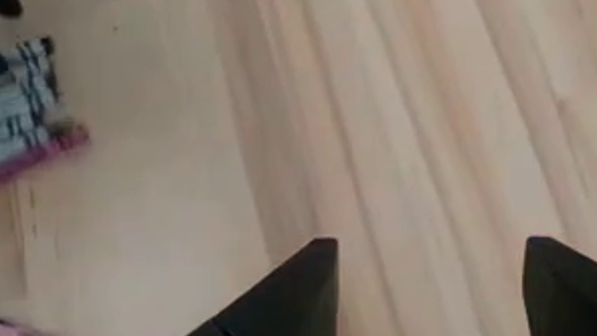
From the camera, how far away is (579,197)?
0.322 meters

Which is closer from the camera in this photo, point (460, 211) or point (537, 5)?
point (460, 211)

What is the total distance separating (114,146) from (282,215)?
0.089 metres

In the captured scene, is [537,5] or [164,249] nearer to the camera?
[164,249]

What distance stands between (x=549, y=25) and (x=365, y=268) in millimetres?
166

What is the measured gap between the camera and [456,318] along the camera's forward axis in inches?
12.22

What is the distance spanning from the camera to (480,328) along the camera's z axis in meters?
0.309

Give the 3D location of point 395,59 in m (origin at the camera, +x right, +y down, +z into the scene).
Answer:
(0.052, -0.057, 0.342)

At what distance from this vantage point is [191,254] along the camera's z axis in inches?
12.62

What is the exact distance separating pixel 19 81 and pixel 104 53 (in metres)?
0.042

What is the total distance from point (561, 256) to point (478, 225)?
234 mm

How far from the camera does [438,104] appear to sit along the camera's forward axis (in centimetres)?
33.5

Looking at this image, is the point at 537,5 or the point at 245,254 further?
the point at 537,5

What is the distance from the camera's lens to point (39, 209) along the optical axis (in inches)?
12.89

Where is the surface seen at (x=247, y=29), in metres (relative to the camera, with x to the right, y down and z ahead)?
(-0.025, -0.073, 0.347)

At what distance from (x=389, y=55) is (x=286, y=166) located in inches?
3.16

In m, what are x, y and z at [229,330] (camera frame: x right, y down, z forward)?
(-0.007, 0.018, 0.073)

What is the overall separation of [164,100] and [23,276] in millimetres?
105

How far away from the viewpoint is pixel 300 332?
2.89 inches

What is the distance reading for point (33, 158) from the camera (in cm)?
32.9

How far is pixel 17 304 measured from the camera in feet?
1.041
